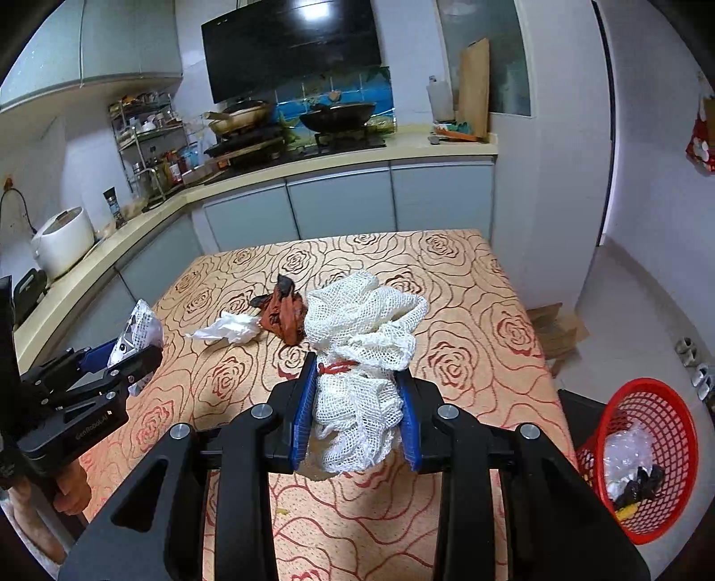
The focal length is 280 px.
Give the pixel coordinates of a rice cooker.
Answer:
(63, 242)

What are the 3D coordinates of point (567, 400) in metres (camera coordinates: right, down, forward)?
(0.378, 0.191, 0.355)

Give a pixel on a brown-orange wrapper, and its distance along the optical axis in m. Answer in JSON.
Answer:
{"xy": [284, 309], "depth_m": 0.318}

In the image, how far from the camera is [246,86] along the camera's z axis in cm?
97.6

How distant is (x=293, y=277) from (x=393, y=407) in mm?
385

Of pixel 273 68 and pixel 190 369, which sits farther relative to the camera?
pixel 273 68

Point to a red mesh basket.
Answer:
(644, 456)

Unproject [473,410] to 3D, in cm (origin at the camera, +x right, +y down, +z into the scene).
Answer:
(10.9, 10.8, 22.1)

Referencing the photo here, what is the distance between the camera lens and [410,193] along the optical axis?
0.890 meters

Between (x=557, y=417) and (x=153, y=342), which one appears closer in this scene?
(x=153, y=342)

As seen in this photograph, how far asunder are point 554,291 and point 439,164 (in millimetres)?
606

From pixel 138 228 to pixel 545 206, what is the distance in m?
1.221

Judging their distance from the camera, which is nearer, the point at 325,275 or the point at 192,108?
the point at 325,275

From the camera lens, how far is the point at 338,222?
0.961m

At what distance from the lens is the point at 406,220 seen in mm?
948

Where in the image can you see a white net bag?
[362, 340]

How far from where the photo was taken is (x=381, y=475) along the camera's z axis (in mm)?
189

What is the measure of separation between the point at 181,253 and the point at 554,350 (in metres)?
1.408

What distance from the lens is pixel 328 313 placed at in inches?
4.05

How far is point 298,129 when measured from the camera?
122.4 centimetres

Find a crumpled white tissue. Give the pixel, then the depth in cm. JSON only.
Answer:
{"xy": [230, 329], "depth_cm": 31.6}

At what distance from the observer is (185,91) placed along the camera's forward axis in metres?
0.980
